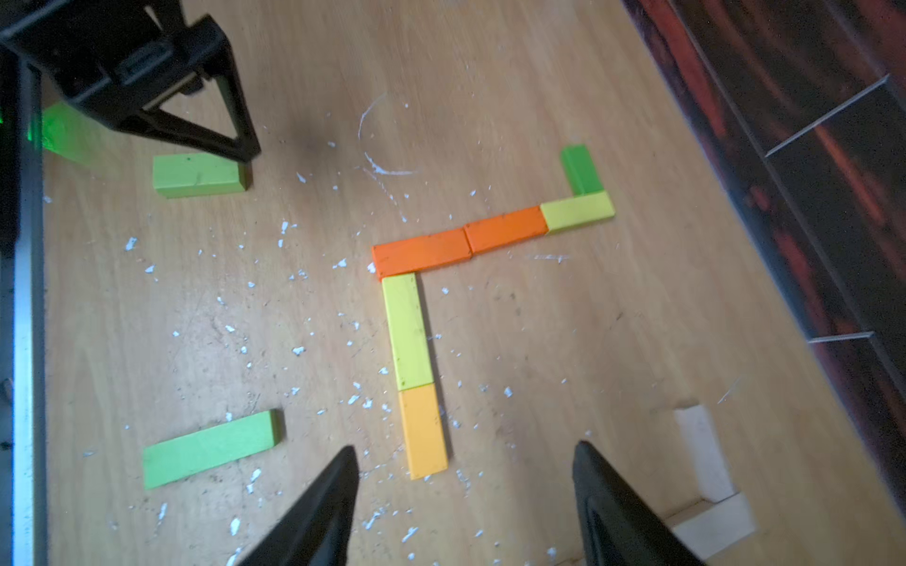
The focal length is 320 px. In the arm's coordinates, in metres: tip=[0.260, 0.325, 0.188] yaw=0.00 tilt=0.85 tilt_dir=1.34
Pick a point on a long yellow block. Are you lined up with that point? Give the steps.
Long yellow block: pixel (407, 330)
Where the gripper would land if it went straight down: (406, 427)
Error right in the image ≈ -0.003 m
Error up in the image ≈ 0.071 m
Image right, in the arm's axes = (cos(yaw), sin(yaw)) = (cos(0.00), sin(0.00)) = (1.000, 0.000)
Image up, in the arm's axes = (-sin(yaw), cos(yaw)) = (0.000, 1.000)
Move = error right × image right + error up × image up = -0.003 × (1.000, 0.000) + 0.071 × (0.000, 1.000) = (-0.003, 0.071) m
Target = tip + move = (0.260, 0.325) + (-0.003, 0.071) = (0.257, 0.396) m
Length of the move = √((-0.003)² + 0.071²) = 0.071 m
Lined up (within 0.02 m)? 0.071 ≥ 0.02, so no
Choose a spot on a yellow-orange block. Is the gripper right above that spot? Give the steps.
Yellow-orange block: pixel (424, 431)
Where the gripper would land if it went straight down: (406, 427)
Error right in the image ≈ 0.014 m
Error up in the image ≈ -0.002 m
Image right, in the arm's axes = (cos(yaw), sin(yaw)) = (cos(0.00), sin(0.00)) = (1.000, 0.000)
Image up, in the arm's axes = (-sin(yaw), cos(yaw)) = (0.000, 1.000)
Move = error right × image right + error up × image up = 0.014 × (1.000, 0.000) + (-0.002) × (0.000, 1.000) = (0.014, -0.002) m
Target = tip + move = (0.260, 0.325) + (0.014, -0.002) = (0.274, 0.323) m
Length of the move = √(0.014² + (-0.002)²) = 0.014 m
Lined up (within 0.02 m)? 0.014 < 0.02, so yes
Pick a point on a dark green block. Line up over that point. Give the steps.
Dark green block: pixel (580, 169)
Where the gripper would land if it went straight down: (406, 427)
Error right in the image ≈ 0.183 m
Error up in the image ≈ 0.256 m
Image right, in the arm's axes = (cos(yaw), sin(yaw)) = (cos(0.00), sin(0.00)) = (1.000, 0.000)
Image up, in the arm's axes = (-sin(yaw), cos(yaw)) = (0.000, 1.000)
Move = error right × image right + error up × image up = 0.183 × (1.000, 0.000) + 0.256 × (0.000, 1.000) = (0.183, 0.256) m
Target = tip + move = (0.260, 0.325) + (0.183, 0.256) = (0.443, 0.581) m
Length of the move = √(0.183² + 0.256²) = 0.315 m
Lined up before the move (within 0.02 m)? 0.315 ≥ 0.02, so no
